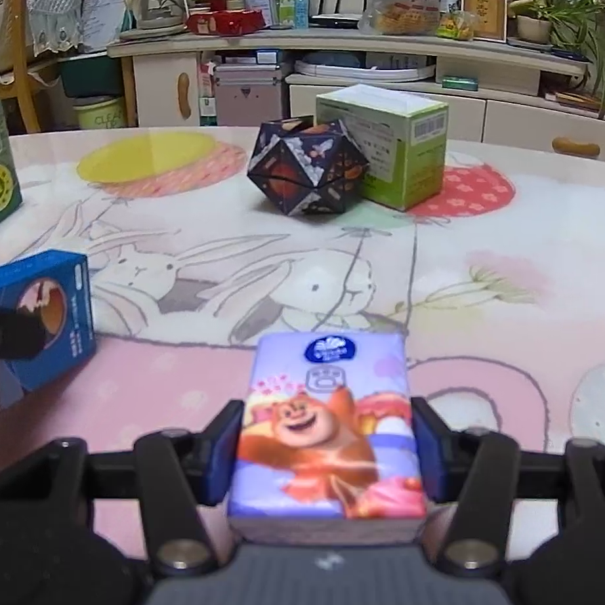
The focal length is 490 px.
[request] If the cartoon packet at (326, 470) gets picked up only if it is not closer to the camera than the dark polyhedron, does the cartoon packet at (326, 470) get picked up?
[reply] no
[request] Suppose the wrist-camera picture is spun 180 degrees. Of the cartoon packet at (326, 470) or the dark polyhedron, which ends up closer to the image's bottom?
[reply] the dark polyhedron
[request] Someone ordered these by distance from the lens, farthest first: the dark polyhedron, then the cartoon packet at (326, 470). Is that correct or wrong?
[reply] correct
